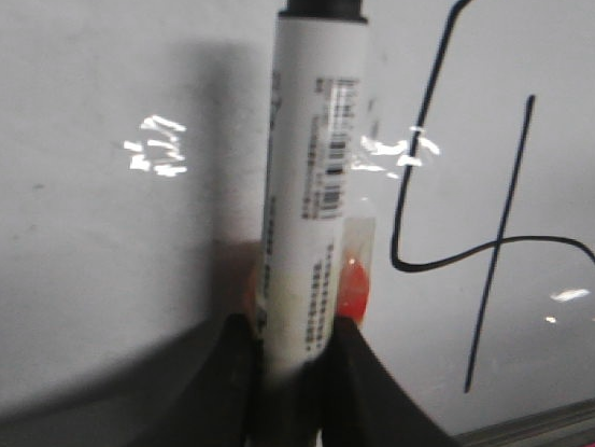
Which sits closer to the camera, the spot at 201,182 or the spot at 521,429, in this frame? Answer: spot at 201,182
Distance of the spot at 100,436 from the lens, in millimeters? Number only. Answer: 128
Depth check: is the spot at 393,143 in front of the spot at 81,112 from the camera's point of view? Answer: no
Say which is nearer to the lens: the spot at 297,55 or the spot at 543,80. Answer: spot at 297,55
